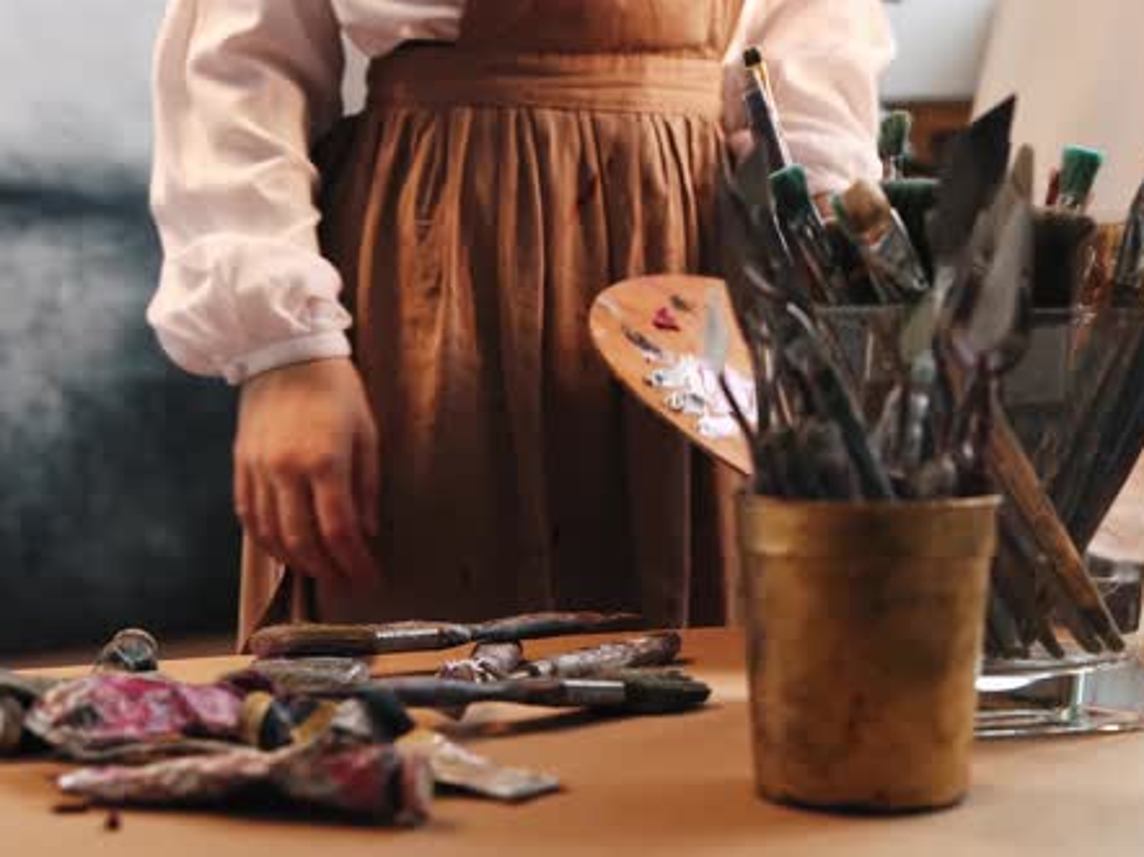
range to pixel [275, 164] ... 202 centimetres.
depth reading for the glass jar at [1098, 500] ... 140 centimetres.
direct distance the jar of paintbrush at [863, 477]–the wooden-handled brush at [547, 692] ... 23 centimetres.
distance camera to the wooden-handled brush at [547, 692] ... 139 centimetres.
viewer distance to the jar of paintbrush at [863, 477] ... 123 centimetres.
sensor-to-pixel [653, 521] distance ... 206 centimetres.
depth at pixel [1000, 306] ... 123 centimetres.
